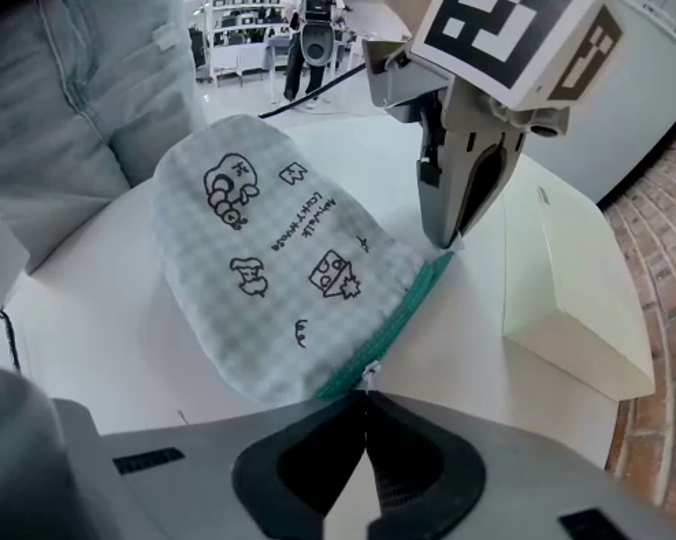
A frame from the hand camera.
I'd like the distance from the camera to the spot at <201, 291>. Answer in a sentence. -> It's roughly 9.1 cm from the lens.
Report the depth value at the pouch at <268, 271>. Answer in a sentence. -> Its depth is about 11.3 cm.
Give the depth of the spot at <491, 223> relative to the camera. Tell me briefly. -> Close to 20.8 cm.
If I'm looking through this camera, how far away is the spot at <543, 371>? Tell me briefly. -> Maybe 11.3 cm.
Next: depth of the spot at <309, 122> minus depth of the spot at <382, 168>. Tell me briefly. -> Looks like 6.2 cm.
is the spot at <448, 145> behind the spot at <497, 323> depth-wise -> nope
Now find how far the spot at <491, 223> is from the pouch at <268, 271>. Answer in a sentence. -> That's roughly 25.0 cm.
